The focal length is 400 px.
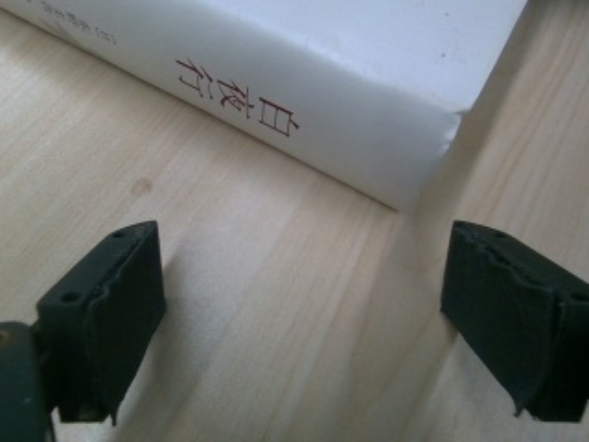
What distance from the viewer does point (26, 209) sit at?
11.0 cm

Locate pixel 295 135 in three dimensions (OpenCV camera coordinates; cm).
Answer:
(0.0, -1.9, 9.0)

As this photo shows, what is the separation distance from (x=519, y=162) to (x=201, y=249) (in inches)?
4.02

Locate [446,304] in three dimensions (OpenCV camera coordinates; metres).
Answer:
(0.038, 0.021, 0.104)

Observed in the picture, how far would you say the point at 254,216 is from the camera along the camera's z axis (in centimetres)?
11.5

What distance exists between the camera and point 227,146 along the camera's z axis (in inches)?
4.90

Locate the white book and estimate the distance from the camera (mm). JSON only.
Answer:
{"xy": [280, 102], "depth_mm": 84}

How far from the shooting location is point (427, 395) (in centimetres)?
9.8

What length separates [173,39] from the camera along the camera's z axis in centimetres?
8.6

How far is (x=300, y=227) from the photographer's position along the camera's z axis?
0.115m

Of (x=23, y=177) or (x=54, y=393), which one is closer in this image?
(x=54, y=393)

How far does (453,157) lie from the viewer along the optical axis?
0.425 feet

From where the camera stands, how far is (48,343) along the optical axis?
6.0 centimetres

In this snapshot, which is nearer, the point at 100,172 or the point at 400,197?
the point at 400,197

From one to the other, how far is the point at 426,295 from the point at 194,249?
0.064 m

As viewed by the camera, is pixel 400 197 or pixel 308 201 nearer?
pixel 400 197

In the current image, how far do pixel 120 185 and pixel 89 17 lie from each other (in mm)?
45

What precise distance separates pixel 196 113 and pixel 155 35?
0.042 m
